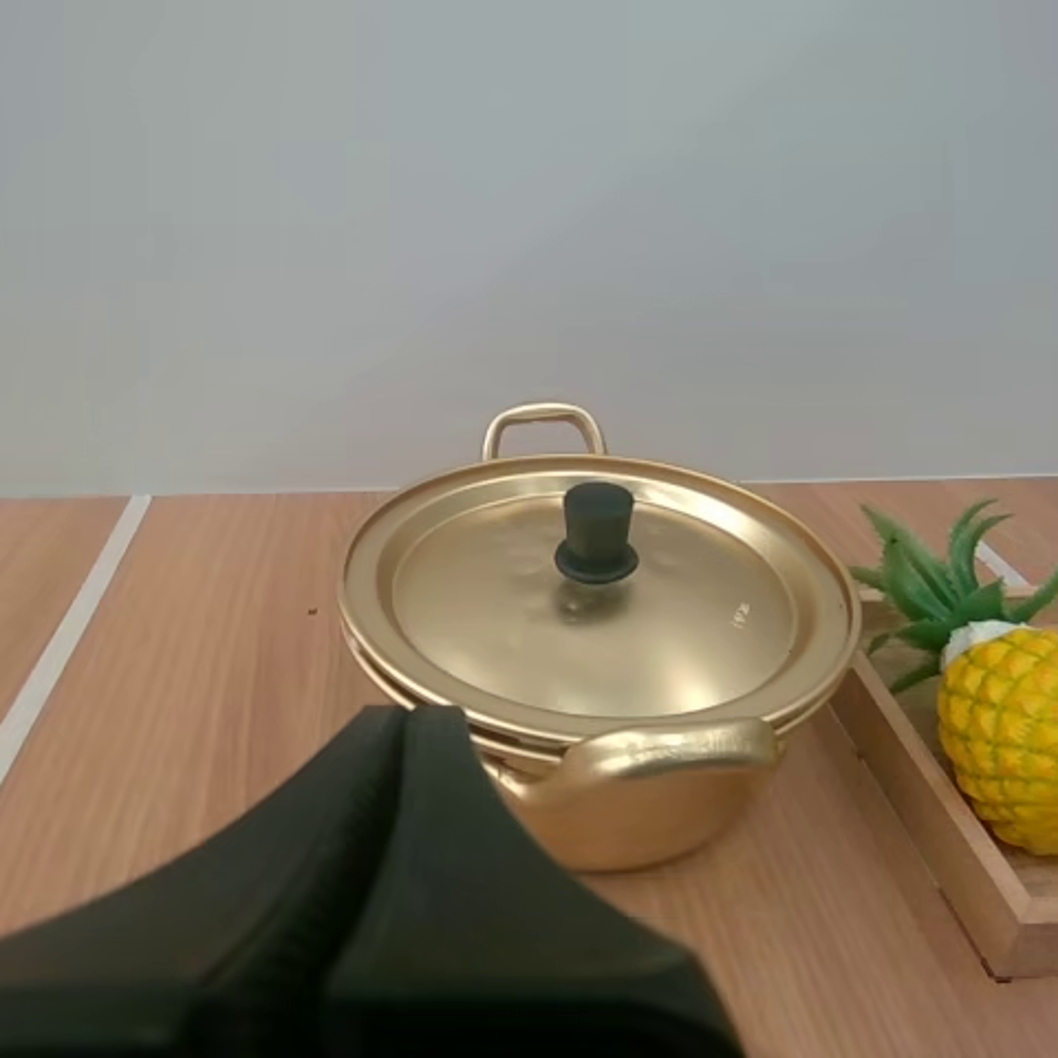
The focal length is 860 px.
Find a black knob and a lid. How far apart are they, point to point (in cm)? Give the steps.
Black knob: pixel (591, 556), depth ≈ 27.9 cm
Lid: pixel (563, 596), depth ≈ 27.3 cm
Offset across the image ≈ 1.6 cm
Depth offset = 27.9 − 27.3 = 0.6 cm
Total distance = √(offset across the image² + depth offset²) = √(1.6² + 0.6²) = 1.7 cm
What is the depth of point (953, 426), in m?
0.50
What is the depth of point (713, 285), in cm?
44.5
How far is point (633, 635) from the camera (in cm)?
25.9
